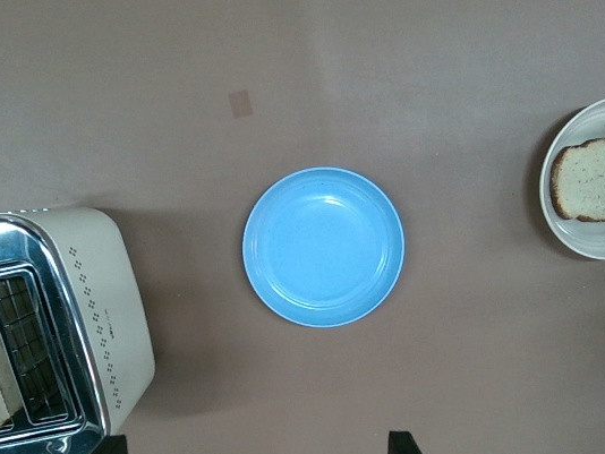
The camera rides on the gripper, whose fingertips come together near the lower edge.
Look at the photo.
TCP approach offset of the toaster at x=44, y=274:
22.1 centimeters
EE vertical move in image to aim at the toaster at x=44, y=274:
Up
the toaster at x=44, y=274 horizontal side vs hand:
Left
